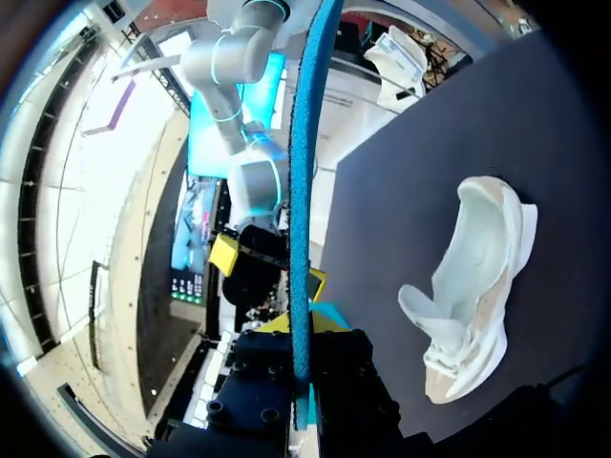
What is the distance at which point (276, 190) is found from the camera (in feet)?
1.276

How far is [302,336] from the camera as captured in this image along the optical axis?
0.222 ft

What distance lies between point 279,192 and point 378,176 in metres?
0.344

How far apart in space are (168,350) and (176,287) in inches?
103.11

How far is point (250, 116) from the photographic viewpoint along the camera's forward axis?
1.239 metres

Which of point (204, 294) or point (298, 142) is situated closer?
point (298, 142)

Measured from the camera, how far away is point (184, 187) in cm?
598.4

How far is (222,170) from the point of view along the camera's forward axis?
1450 mm

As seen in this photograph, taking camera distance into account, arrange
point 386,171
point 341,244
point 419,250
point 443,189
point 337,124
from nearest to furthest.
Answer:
1. point 443,189
2. point 419,250
3. point 386,171
4. point 341,244
5. point 337,124

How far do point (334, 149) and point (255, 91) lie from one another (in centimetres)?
322.9

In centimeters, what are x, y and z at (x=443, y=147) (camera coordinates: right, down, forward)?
(27.3, -16.9, 29.9)

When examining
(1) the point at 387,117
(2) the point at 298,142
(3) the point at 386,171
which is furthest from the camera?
(1) the point at 387,117

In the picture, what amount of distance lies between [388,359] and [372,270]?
0.244 meters

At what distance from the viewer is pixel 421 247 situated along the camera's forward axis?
13.75 inches

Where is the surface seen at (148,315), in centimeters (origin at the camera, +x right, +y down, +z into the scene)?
(-576.3, 303.2, 539.1)

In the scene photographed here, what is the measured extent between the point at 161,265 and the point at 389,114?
7751 mm

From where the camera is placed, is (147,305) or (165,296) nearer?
(147,305)

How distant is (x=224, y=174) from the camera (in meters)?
1.471

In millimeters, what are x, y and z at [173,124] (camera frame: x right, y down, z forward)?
(-4009, -3356, 4576)

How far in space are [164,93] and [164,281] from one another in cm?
637.8

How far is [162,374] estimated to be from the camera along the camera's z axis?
4.388 m

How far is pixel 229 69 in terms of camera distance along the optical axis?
10.68 inches

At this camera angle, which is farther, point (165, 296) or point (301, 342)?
point (165, 296)
